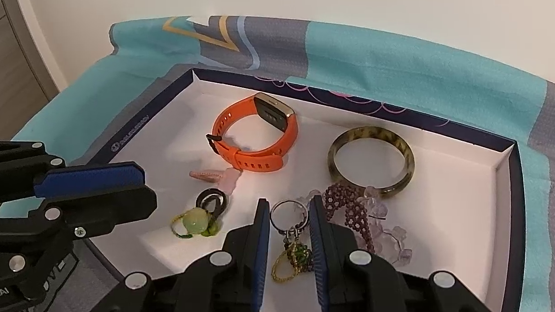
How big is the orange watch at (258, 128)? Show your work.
Physical size ≈ 6.2 cm
Edge pixels: (234, 167), (276, 99)
Size in pixels = √((276 - 234)² + (167 - 99)²) = 80 px
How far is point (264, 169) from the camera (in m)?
0.19
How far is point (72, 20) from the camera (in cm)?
57.9
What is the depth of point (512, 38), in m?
0.18
